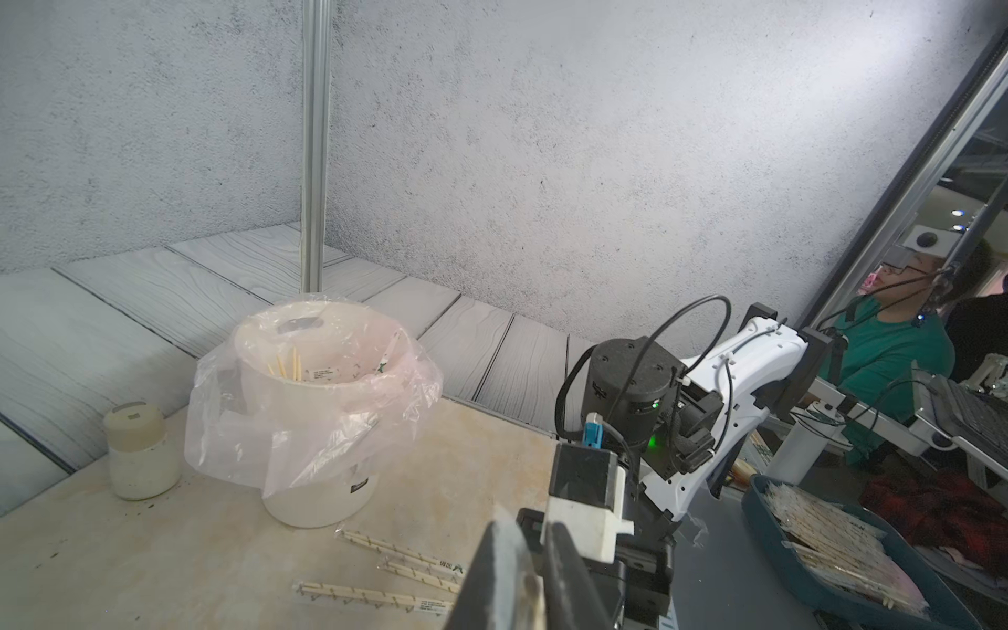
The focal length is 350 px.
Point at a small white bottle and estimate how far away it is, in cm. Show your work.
Position in the image: (145, 466)
Edge pixels: (135, 401), (149, 497)
Apparent size = sqrt((149 - 135)^2 + (497 - 401)^2) = 97 px
Physical size: about 11.7 cm
Depth = focal length * physical size / apparent size = 350 * 11.7 / 97 = 42.2 cm
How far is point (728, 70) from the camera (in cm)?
55.3
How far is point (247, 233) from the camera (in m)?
0.62
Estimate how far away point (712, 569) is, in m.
0.63
